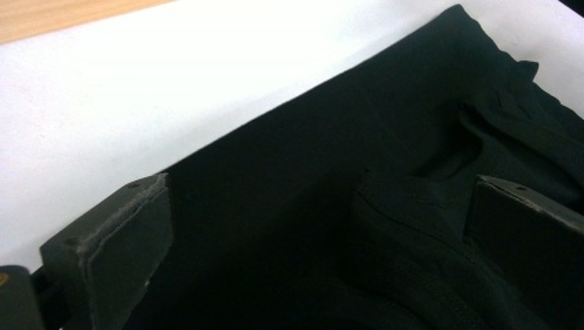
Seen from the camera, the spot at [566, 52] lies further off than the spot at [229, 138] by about 15.9 centimetres.
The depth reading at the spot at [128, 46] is 18.9 centimetres.
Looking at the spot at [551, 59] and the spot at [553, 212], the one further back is the spot at [551, 59].
